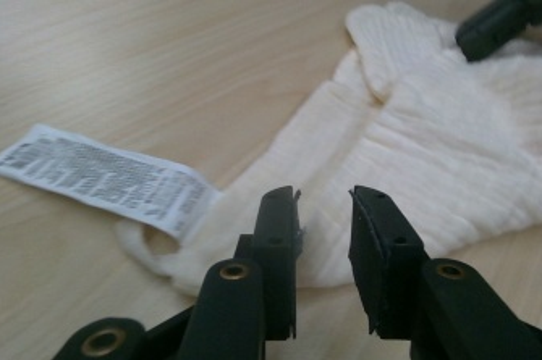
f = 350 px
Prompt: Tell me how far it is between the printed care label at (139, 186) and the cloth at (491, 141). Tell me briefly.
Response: It comes to 17.1cm.

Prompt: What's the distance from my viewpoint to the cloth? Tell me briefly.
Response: Somewhere near 17.8cm.

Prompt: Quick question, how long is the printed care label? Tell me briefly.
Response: Estimated 8.7cm.

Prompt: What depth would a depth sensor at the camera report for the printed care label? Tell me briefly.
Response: Roughly 14.9cm.

